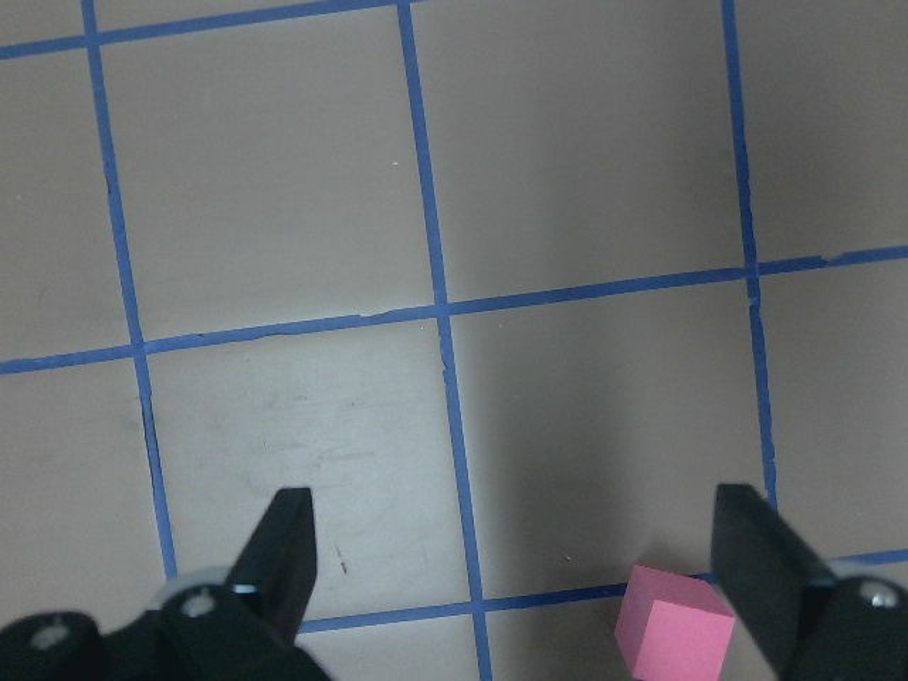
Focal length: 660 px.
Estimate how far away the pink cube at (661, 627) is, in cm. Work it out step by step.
Actual size ≈ 8.0 cm
Edge pixels: (619, 618), (728, 643)
Apparent size = √((728 − 619)² + (643 − 618)²) = 112 px
Depth = focal length × actual size / apparent size = 660 × 8.0 / 112 = 47.1 cm
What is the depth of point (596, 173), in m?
0.502
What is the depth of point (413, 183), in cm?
50.3
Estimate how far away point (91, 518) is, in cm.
52.3
